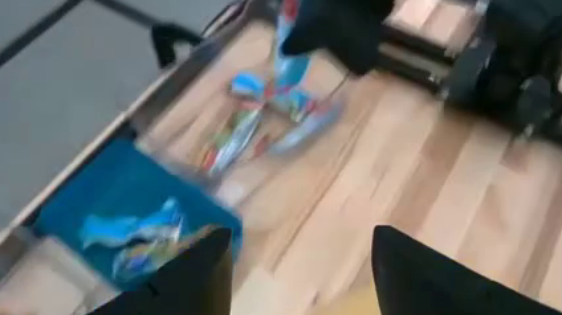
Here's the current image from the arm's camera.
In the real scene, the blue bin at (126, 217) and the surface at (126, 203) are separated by 22 mm, point to point.
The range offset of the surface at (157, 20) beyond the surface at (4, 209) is 499 mm.
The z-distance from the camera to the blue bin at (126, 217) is 484 mm.
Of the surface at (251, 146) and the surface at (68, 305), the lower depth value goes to the surface at (68, 305).
